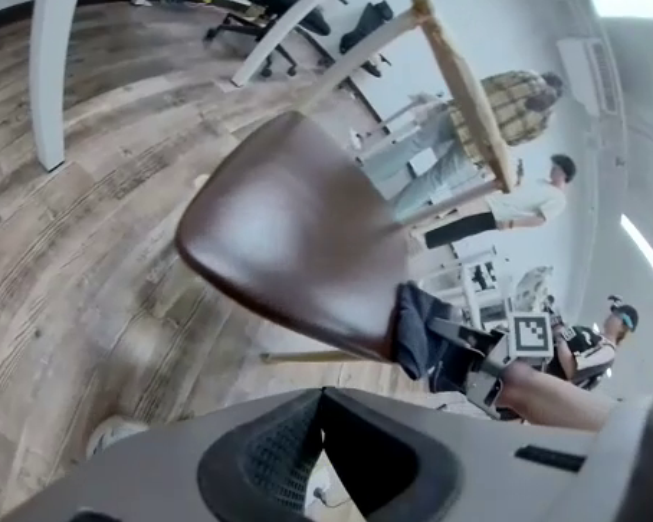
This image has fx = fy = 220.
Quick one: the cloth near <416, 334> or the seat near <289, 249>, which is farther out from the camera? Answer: cloth
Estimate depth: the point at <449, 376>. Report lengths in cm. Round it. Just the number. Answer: 31
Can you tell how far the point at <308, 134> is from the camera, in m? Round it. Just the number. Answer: 0.32
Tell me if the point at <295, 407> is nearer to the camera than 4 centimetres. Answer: No
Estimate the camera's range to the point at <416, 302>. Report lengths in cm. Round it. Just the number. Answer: 36
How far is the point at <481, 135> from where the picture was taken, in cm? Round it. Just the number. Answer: 34
